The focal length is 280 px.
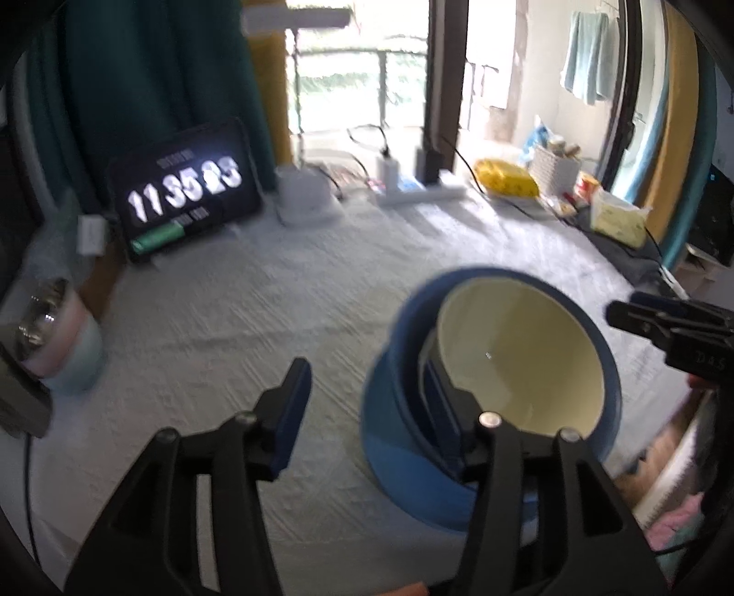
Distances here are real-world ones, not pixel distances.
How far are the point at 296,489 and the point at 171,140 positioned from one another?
491mm

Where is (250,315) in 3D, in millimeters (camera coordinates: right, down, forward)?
(-126, 22, 294)

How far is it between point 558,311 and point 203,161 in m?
0.487

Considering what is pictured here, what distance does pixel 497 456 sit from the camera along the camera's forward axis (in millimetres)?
62

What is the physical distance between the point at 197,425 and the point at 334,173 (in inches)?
18.42

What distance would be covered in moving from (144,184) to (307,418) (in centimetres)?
41.4

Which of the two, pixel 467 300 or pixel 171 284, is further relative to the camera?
pixel 171 284

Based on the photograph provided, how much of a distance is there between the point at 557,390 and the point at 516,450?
128 mm

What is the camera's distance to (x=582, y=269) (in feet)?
1.154

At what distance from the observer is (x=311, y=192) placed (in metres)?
0.427

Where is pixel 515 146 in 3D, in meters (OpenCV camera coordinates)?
(1.299, -1.293, 1.920)

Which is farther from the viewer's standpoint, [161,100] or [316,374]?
[161,100]

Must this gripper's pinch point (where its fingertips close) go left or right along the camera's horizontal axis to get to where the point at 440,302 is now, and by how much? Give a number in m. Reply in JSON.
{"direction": "right", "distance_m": 0.049}

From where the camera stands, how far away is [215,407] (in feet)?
0.711

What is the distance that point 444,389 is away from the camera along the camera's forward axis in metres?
0.096

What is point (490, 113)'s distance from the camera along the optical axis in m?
1.684

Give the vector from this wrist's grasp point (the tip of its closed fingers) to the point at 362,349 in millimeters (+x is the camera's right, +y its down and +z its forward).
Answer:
(-2, 16, 139)

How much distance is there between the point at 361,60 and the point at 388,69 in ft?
0.666

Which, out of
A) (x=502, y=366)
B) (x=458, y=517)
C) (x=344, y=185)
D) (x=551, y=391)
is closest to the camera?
(x=458, y=517)

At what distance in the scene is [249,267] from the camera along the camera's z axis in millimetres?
350

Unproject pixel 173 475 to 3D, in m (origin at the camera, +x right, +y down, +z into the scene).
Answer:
(-0.052, 0.049, 0.051)

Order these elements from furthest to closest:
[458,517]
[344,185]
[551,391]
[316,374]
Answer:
[344,185], [316,374], [551,391], [458,517]

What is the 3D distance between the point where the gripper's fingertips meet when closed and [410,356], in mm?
35

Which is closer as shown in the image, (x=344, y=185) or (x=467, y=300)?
(x=467, y=300)

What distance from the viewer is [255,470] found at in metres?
0.066

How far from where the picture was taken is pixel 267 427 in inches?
2.96

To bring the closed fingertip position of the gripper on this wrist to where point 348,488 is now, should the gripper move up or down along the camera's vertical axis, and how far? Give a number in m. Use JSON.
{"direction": "down", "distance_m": 0.111}
